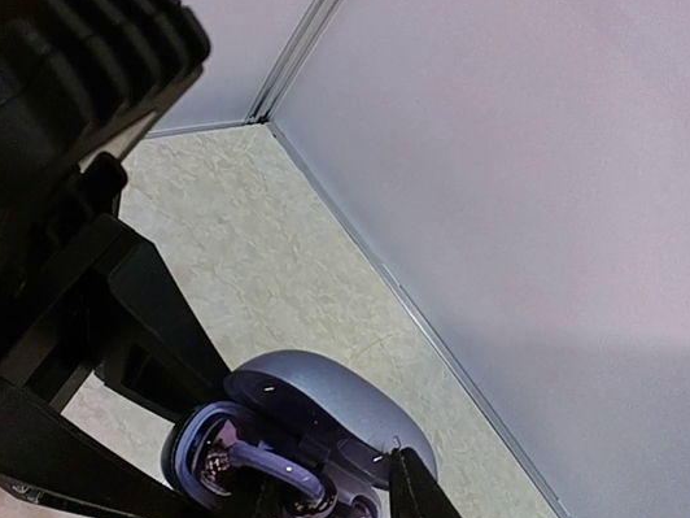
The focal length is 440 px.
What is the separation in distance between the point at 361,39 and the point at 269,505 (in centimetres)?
68.7

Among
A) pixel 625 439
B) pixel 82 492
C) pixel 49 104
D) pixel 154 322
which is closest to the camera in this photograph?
pixel 49 104

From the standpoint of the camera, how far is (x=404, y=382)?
1.962ft

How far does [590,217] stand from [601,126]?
0.116m

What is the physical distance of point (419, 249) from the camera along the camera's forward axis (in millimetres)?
688

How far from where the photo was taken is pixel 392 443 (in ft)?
0.315

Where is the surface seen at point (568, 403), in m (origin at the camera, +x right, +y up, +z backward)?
(0.340, -0.220, -0.590)

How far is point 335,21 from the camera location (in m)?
0.656

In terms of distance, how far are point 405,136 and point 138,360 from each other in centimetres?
58.4

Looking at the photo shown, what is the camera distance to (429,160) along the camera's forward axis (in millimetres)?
632

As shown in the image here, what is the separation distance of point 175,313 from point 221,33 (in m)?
0.598

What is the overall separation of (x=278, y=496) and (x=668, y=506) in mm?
773

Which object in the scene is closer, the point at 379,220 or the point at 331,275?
the point at 331,275

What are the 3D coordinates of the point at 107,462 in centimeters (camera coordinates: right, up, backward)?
(-5.1, -4.5, -8.0)

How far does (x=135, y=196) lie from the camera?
528 mm

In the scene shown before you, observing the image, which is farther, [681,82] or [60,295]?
[681,82]

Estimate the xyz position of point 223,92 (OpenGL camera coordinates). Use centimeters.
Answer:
(-20.7, 28.3, -70.0)

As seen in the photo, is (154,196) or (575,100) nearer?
(575,100)

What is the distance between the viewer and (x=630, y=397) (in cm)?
52.4

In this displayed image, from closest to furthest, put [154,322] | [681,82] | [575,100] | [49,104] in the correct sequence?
[49,104], [154,322], [681,82], [575,100]

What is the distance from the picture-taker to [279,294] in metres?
0.572

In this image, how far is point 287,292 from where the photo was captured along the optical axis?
1.903 feet

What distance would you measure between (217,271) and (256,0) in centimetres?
39.6
